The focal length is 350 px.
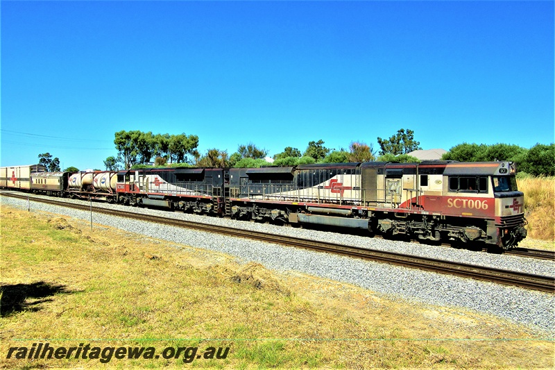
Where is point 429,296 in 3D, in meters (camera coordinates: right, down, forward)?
(4.12, 3.04, 9.54)

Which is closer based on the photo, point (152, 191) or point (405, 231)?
point (405, 231)

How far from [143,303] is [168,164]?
192ft

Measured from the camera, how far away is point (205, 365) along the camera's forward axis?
5.22m

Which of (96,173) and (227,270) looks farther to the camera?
(96,173)

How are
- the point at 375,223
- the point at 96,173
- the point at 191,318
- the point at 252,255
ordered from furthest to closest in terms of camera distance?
1. the point at 96,173
2. the point at 375,223
3. the point at 252,255
4. the point at 191,318

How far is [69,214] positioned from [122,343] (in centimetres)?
2626

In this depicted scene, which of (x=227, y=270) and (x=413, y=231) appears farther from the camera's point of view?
(x=413, y=231)

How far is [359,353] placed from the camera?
5.73 meters

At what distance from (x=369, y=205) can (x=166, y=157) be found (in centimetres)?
6845

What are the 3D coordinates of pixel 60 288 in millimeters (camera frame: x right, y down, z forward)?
(-5319, 2536, 8609)

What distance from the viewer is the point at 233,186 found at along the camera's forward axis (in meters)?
25.6

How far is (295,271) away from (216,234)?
7.76 m

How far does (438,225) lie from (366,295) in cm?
801

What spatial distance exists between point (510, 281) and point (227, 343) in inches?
355

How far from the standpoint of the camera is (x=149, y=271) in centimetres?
1055

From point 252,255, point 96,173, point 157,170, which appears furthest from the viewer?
point 96,173

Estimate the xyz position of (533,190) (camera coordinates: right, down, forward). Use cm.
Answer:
(1601, 35, 2192)

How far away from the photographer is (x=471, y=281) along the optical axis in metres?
10.6

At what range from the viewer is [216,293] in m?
8.58

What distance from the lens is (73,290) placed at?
846cm

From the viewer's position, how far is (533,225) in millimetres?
20266

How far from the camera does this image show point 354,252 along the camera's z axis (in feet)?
46.9
